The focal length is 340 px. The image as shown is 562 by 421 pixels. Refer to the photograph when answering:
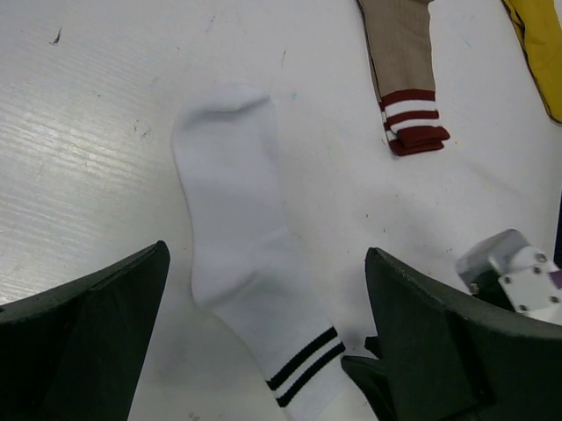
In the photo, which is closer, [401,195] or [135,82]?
[135,82]

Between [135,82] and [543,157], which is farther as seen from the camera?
[543,157]

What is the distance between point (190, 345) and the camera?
0.256 metres

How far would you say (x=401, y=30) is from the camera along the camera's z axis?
340mm

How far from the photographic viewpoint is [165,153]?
0.250 m

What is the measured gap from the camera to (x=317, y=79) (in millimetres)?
307

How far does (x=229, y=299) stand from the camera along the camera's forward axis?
269mm

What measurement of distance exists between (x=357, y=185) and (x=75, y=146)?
231 mm

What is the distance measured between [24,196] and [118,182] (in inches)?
2.17

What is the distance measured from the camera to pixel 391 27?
0.335 metres

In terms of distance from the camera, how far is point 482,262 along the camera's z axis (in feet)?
0.571

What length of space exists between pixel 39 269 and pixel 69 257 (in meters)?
0.018

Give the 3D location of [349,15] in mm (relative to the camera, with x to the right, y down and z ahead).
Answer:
(66, -187, 322)

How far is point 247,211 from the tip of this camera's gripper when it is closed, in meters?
0.130

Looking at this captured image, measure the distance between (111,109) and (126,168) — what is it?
0.042 m

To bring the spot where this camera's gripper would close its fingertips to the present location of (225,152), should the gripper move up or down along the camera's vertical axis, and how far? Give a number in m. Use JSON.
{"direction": "up", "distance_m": 0.065}

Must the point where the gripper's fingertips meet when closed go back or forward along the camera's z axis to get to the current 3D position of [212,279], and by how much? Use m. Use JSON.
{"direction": "forward", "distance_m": 0.115}

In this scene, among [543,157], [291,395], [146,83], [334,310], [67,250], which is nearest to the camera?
[67,250]

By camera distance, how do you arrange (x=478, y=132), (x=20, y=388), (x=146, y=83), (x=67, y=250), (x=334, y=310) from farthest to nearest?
1. (x=478, y=132)
2. (x=334, y=310)
3. (x=146, y=83)
4. (x=67, y=250)
5. (x=20, y=388)

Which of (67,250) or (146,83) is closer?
(67,250)

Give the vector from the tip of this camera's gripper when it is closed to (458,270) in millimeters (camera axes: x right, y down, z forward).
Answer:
(104, 14, 38)

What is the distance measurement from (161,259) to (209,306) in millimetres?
133

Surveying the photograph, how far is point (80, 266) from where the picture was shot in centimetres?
22.6

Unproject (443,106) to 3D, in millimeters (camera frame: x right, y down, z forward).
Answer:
(180, -117, 376)

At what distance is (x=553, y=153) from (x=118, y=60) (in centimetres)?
54.4

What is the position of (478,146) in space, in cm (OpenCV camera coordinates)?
(23.3, -7.9, 40.1)

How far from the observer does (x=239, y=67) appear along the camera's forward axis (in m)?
0.275
